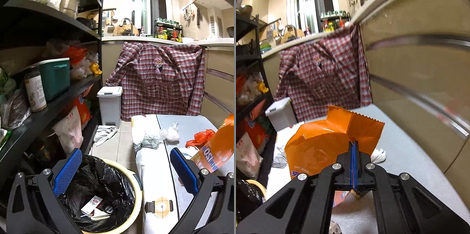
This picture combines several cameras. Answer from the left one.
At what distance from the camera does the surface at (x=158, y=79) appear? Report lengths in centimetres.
91.9 cm
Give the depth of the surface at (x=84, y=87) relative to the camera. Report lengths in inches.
25.2 in
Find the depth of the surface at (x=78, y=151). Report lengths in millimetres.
105 mm
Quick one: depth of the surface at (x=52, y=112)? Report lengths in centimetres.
34.4 cm
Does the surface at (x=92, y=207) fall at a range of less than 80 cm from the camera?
yes
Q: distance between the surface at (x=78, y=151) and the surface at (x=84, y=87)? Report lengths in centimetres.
59.6 cm
